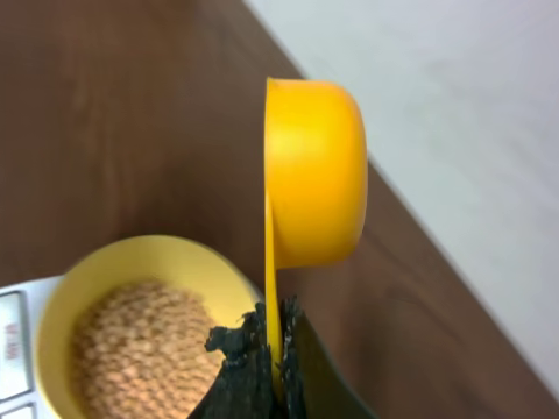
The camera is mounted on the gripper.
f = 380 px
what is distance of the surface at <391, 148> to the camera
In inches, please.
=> Looking through the camera, the surface at <391, 148> is about 19.5 inches away.
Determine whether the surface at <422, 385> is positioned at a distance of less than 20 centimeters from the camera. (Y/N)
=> N.
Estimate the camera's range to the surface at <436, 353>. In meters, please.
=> The surface at <436, 353> lies at roughly 0.365 meters from the camera.
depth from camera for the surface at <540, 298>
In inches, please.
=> The estimated depth of the surface at <540, 298> from the camera is 15.0 inches.
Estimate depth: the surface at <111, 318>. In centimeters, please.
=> Along the camera's viewing axis, the surface at <111, 318> is 23.2 centimeters out.
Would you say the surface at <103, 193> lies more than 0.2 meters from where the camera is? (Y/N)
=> Y.
